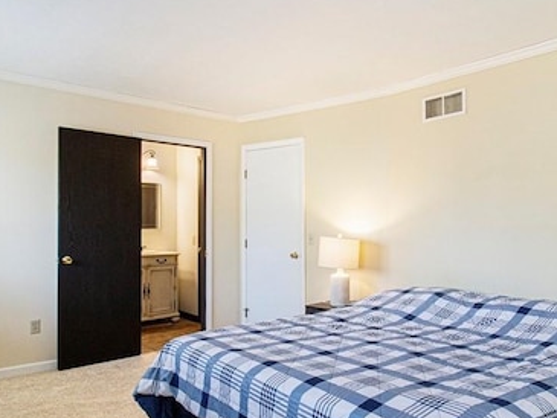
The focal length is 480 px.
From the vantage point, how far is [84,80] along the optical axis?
162 inches

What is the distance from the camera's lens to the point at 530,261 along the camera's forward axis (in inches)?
118

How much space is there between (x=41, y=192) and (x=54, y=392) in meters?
1.58

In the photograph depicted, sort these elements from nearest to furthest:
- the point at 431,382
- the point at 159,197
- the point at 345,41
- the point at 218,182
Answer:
the point at 431,382, the point at 345,41, the point at 218,182, the point at 159,197

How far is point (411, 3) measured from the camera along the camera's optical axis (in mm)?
2543

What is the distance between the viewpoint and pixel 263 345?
2398mm

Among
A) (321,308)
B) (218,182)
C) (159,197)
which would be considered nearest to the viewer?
(321,308)

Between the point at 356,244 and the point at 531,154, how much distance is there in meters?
1.52

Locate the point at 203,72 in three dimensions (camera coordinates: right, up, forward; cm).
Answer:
(-56, 104, 382)

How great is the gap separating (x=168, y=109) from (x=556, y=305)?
12.4ft

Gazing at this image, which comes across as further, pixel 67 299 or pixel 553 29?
pixel 67 299

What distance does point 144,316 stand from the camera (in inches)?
227

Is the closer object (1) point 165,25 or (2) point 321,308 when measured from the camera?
(1) point 165,25

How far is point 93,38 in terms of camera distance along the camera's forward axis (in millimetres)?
3217

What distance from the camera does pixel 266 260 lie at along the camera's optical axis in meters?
5.03

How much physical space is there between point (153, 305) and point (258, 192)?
197cm

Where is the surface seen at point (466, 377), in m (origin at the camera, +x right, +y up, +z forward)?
(0.76, -0.68, 1.86)

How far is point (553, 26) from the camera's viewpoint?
2735 mm

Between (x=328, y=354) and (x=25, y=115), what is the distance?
3212 millimetres

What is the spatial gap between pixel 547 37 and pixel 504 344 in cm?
189

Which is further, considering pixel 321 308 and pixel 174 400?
pixel 321 308

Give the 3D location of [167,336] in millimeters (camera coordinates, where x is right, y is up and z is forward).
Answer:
(-1166, -1361, 5225)

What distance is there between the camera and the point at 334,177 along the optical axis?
442 cm
